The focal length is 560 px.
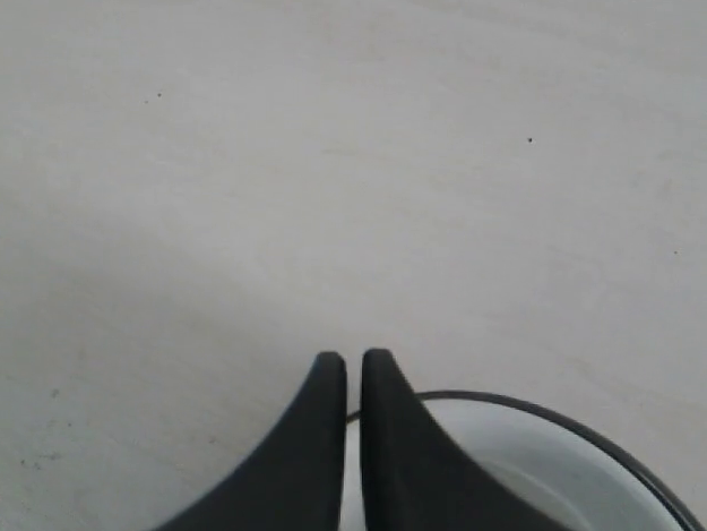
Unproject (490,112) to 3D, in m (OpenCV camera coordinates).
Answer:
(0.073, -0.082, 0.296)

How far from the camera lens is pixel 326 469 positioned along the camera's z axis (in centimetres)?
7.5

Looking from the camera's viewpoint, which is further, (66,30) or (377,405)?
(66,30)

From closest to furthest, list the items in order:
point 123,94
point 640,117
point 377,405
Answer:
point 377,405
point 640,117
point 123,94

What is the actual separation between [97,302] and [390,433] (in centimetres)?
23.1

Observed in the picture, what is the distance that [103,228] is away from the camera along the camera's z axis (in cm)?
29.3

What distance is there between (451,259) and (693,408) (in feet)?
0.373

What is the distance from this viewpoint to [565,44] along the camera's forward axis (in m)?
0.308

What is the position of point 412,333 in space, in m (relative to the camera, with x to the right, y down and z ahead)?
(0.026, 0.030, 0.252)

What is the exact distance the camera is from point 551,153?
282 mm

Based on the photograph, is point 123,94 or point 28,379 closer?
point 28,379

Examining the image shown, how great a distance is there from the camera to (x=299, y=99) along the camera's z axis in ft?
1.030

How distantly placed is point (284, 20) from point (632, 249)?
23.8 centimetres

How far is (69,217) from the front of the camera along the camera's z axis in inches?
11.72

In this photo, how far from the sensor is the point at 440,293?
25.8cm

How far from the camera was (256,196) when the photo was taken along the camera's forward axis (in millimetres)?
290

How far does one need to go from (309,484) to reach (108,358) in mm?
221

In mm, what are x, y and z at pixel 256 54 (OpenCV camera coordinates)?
(-58, -127, 332)

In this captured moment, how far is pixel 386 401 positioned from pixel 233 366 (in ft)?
0.568

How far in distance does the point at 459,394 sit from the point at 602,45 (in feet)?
0.684

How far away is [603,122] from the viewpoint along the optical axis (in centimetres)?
28.5

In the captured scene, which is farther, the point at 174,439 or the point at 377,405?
the point at 174,439

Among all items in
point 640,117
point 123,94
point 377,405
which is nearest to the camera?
point 377,405
